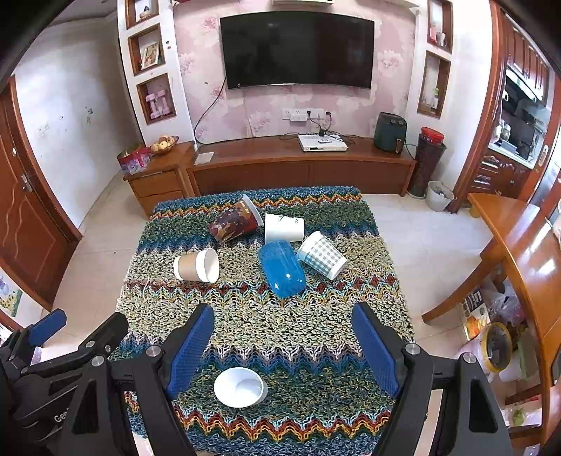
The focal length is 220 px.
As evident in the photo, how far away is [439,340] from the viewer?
35.27 inches

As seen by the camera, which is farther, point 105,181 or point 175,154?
point 105,181

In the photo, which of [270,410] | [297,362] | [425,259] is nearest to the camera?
[270,410]

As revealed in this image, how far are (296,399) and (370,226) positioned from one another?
17.30 inches

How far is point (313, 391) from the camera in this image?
30.3cm

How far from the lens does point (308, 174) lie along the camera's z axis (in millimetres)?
1477

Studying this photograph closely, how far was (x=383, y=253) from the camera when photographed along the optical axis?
1.557 ft

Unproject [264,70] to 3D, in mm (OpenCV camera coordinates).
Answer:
(-138, -1247, 1139)

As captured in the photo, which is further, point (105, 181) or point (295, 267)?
point (105, 181)

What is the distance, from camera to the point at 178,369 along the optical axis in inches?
2.57

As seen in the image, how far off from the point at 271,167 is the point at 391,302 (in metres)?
1.253

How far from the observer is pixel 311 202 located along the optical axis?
597 mm

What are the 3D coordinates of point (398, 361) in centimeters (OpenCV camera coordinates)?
(4.2, 4.1, 6.3)

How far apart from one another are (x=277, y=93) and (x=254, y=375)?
1712 mm

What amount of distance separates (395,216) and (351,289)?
1.334 meters

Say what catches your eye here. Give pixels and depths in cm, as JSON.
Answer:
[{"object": "brown-sleeved paper cup", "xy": [196, 265], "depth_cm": 39.8}, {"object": "white cup", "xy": [284, 227], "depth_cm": 46.3}, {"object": "checked cup", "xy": [322, 254], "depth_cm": 40.9}, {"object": "blue plastic cup", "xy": [282, 268], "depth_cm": 39.9}, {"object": "wooden TV cabinet", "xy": [302, 168], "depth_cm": 143.2}, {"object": "dark patterned cup", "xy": [235, 223], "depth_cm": 47.8}]

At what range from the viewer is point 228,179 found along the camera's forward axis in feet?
4.797

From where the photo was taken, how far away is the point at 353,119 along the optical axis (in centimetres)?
151.1
